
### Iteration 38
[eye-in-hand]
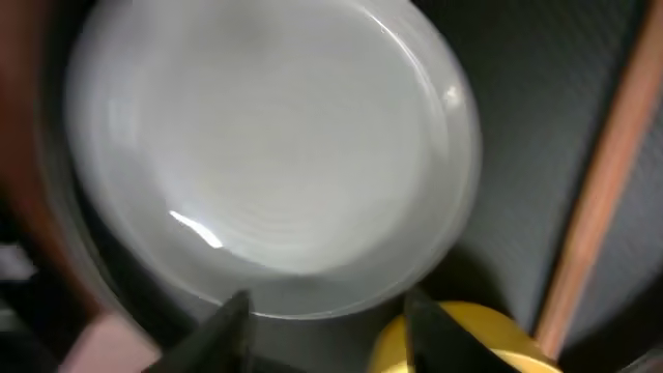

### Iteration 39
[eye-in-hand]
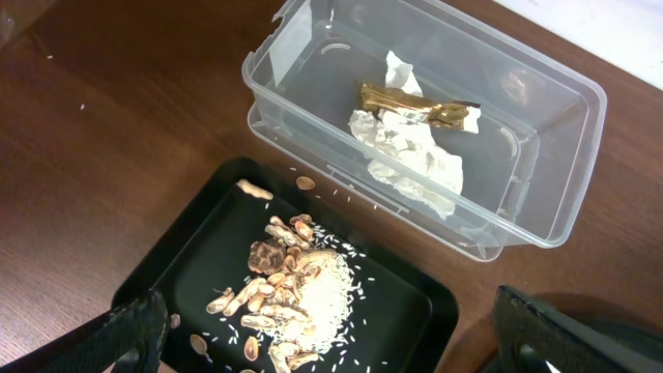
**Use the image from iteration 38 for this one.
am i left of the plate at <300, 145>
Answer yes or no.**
No

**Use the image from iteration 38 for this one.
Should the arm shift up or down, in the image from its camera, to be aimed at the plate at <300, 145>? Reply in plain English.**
In the picture, up.


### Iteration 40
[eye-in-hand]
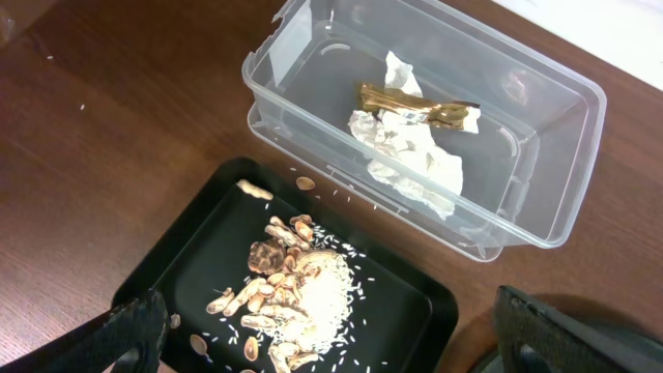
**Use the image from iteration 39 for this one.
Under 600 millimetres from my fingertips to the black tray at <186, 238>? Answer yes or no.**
Yes

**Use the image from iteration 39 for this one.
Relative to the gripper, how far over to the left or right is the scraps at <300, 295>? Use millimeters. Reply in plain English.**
Something like 30 millimetres to the left.

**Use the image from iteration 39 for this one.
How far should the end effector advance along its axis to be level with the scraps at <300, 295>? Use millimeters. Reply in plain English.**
Estimated 178 millimetres.

